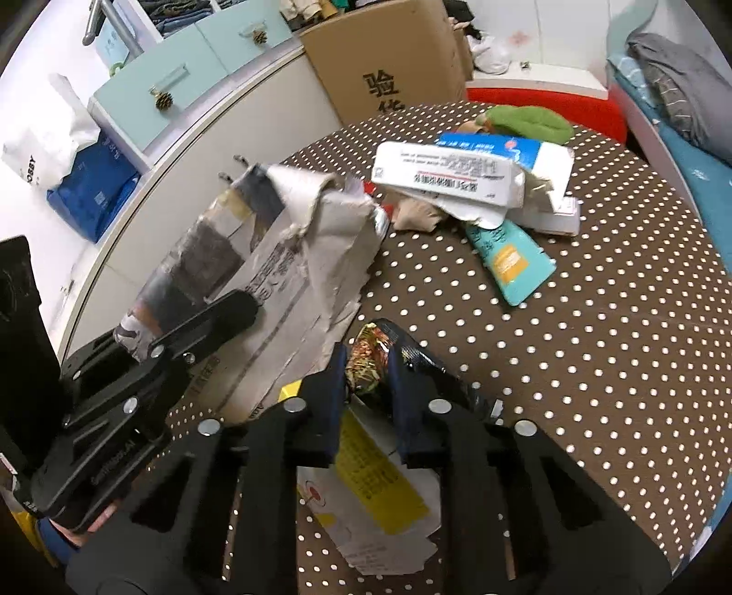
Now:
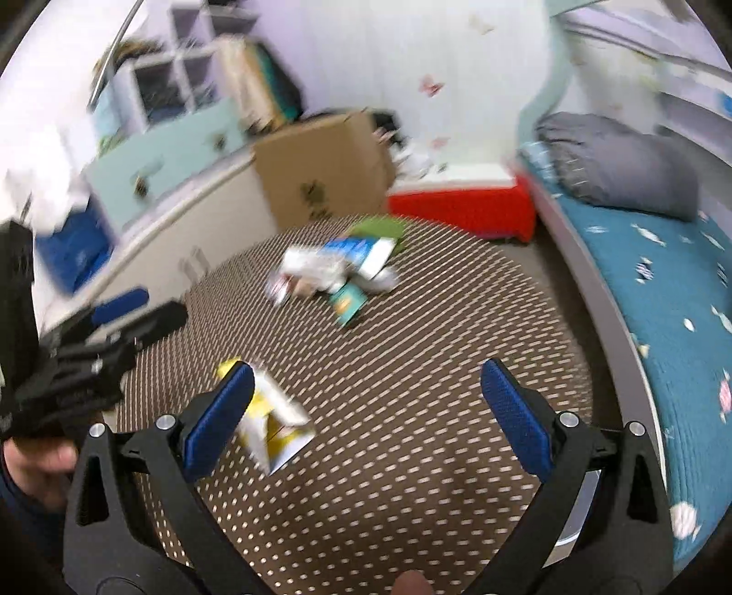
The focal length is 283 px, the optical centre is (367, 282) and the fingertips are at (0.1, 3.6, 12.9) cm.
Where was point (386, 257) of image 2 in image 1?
[568, 176]
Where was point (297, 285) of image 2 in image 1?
[401, 208]
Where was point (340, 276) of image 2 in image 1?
[507, 205]
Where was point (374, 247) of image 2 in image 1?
[540, 155]
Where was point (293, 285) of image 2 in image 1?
[391, 208]
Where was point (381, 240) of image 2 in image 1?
[547, 144]
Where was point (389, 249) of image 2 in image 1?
[569, 162]
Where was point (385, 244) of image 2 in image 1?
[560, 152]
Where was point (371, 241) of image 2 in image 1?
[533, 143]
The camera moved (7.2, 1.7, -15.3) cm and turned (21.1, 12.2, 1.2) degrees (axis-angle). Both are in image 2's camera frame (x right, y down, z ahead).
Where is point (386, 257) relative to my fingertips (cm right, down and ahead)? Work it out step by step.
Match in image 1: (568, 176)
Lens distortion: too large to triangulate
Estimated depth: about 32.3 cm
Right of the camera = (x - centre x) * depth / focal length = (386 - 367) * 32.3 / 283 = 2.2 cm
Down from the camera = (y - centre y) * depth / focal length = (257 - 282) * 32.3 / 283 = -2.9 cm
Offset = (right, down, depth) - fingertips = (2.2, -2.9, 32.3) - (0.1, 3.6, 12.9) = (2.1, -6.5, 19.4) cm
Between the fingers? no
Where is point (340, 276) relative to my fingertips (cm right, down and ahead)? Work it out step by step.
Match in image 1: (507, 205)
Lens distortion: too large to triangulate
Estimated depth: about 30.2 cm
Right of the camera = (x - centre x) * depth / focal length = (340 - 367) * 30.2 / 283 = -2.9 cm
Down from the camera = (y - centre y) * depth / focal length = (276 - 282) * 30.2 / 283 = -0.6 cm
Offset = (right, down, depth) - fingertips = (-2.9, -0.6, 30.2) - (0.1, 3.6, 12.9) = (-3.0, -4.2, 17.3) cm
Between the fingers? no
